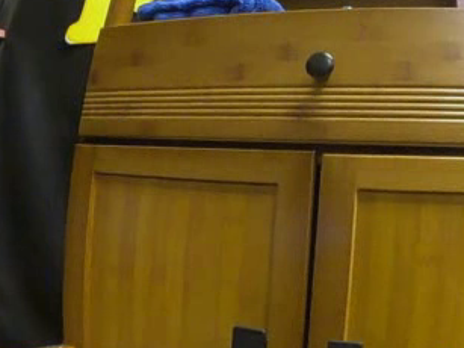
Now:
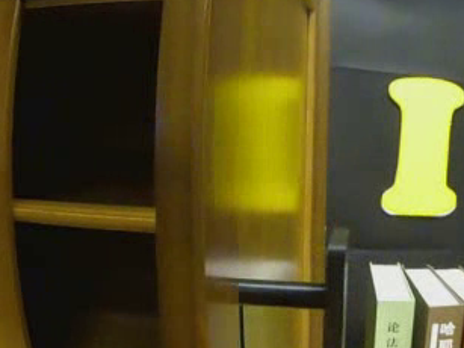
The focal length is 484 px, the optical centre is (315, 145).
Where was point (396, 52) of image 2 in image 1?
out of view
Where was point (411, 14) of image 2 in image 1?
out of view
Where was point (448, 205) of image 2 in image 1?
out of view
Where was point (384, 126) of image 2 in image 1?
out of view
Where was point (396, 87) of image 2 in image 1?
out of view
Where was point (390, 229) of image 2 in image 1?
out of view
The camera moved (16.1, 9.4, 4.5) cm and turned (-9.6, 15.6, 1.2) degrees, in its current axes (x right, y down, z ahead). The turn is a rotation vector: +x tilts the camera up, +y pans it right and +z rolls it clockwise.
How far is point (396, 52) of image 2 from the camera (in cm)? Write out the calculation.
Same point in image 1: out of view, so can't triangulate
Depth ~ 95.0 cm
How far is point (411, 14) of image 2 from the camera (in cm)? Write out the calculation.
Same point in image 1: out of view, so can't triangulate
Depth ~ 95.0 cm
